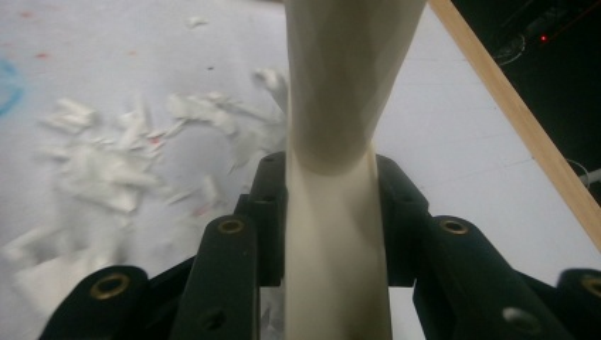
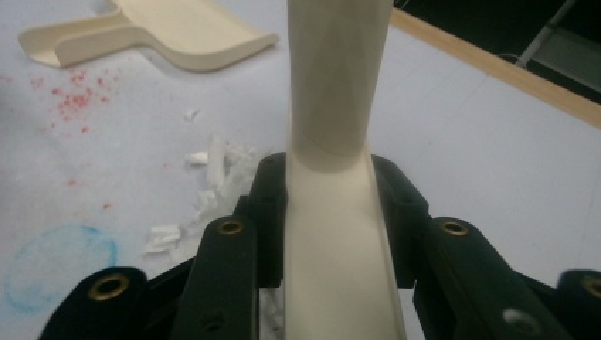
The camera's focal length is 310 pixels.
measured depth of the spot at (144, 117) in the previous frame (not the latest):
161 millimetres
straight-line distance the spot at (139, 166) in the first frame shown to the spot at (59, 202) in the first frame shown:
34 millimetres
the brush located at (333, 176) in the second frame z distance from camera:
95 millimetres
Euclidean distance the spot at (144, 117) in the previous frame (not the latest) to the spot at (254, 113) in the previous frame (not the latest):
61 millimetres
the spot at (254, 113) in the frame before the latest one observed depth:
188 millimetres
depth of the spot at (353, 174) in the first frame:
94 millimetres
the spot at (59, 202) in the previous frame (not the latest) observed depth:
129 millimetres
